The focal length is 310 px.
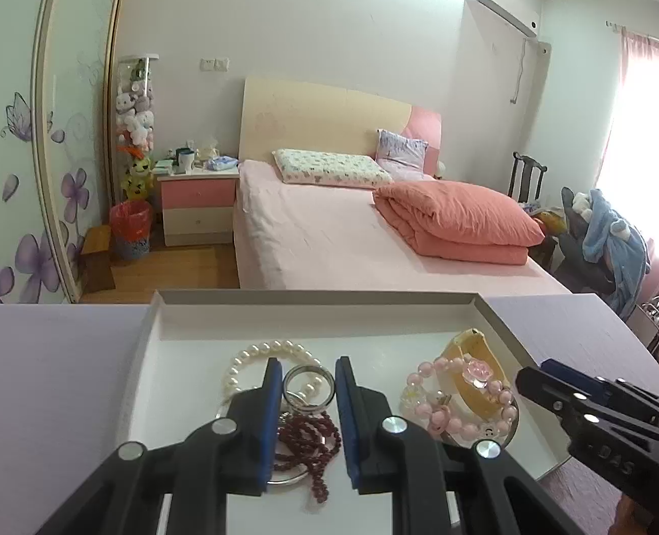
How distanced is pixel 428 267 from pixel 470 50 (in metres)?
2.15

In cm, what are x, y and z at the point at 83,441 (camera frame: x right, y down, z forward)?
(-15.9, 11.0, 12.9)

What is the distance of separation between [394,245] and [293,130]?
1.13 m

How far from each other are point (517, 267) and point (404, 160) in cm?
111.7

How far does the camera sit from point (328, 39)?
5.387 ft

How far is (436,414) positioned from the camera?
0.19 meters

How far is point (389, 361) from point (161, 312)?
19.6 centimetres

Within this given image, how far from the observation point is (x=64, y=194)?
1.01 m

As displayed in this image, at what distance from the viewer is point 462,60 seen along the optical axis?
194.7 centimetres

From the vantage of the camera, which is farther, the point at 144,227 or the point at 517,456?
the point at 144,227

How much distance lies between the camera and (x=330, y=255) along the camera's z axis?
1.03m

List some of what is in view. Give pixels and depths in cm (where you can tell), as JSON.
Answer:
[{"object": "pearl bracelet", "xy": [259, 353]}, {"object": "silver ring", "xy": [309, 389]}, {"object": "dark red bead string", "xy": [310, 441]}, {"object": "pink bed", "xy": [361, 234], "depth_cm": 121.5}, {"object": "shallow white tray", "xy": [310, 296], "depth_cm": 26.9}]

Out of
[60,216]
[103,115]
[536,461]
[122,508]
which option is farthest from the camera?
[103,115]

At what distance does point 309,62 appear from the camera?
1700 millimetres

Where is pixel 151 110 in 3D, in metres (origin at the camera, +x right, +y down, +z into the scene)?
(-1.009, -0.941, 1.428)

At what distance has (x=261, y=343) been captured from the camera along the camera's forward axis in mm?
234

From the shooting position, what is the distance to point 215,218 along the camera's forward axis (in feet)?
5.59

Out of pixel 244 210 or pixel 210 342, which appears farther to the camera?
pixel 244 210
